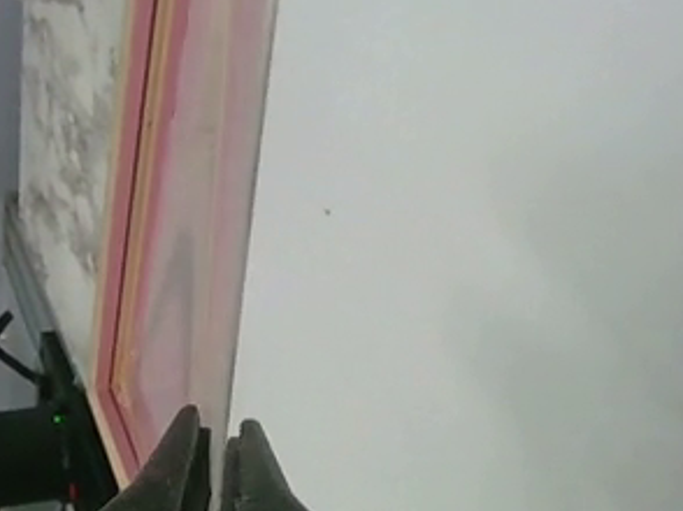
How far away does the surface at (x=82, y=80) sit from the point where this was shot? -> 52.5 centimeters
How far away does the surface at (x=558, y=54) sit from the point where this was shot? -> 18.4 centimeters
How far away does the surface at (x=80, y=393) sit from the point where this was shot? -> 58.7 centimeters
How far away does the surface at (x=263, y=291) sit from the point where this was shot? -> 31.4 centimeters
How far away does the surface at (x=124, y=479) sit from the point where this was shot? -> 43.1 centimeters
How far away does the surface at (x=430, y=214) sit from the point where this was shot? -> 22.4 centimeters
